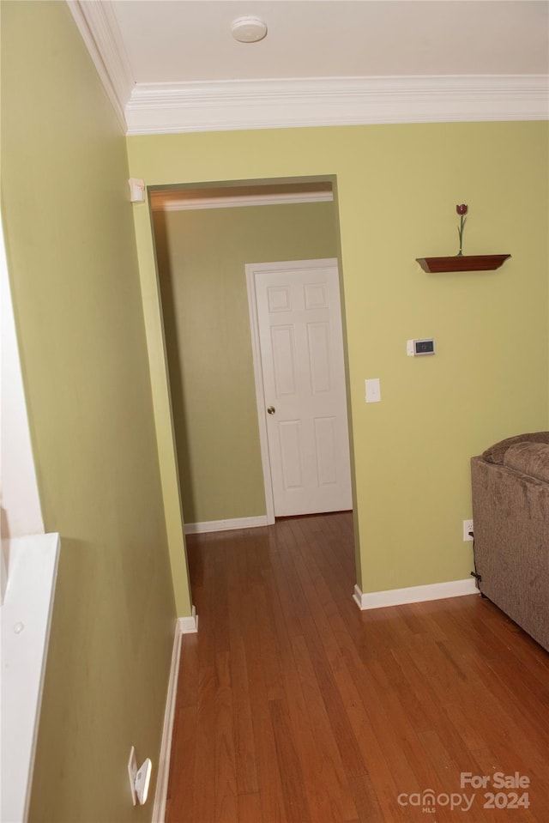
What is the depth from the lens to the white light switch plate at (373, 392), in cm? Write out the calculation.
Edges: (372, 378), (373, 403)
Real size across the view ≈ 12.9 cm
Apparent size = √((373 − 372)² + (403 − 378)²) = 25 px
Focal length ≈ 500 px
Distance from the camera = focal length × real size ÷ apparent size = 500 × 12.9 ÷ 25 = 258.0 cm
